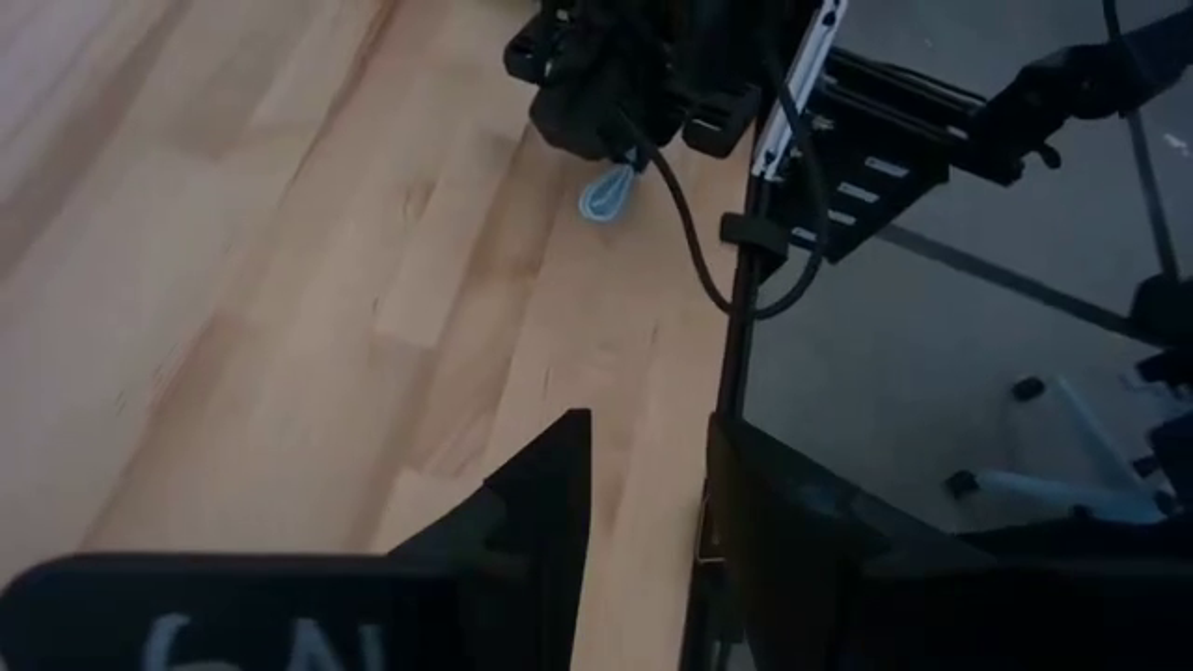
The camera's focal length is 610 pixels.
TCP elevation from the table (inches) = 11.1
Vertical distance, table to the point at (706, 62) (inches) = 6.9
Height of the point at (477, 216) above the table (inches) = 0.0
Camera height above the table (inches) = 15.1
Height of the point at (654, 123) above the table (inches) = 3.3
